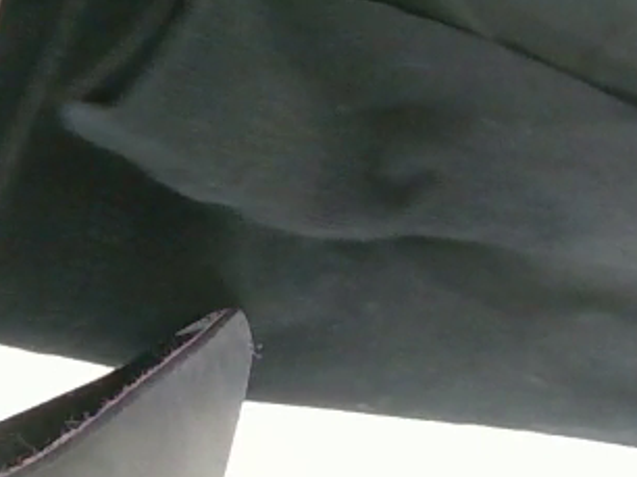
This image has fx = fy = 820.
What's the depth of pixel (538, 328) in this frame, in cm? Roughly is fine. ~18 cm
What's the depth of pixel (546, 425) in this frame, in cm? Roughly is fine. ~19 cm
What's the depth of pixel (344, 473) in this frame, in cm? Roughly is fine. ~20 cm
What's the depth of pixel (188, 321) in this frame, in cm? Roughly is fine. ~15 cm
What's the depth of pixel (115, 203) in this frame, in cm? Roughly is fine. ~14 cm
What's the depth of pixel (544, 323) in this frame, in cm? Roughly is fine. ~18 cm
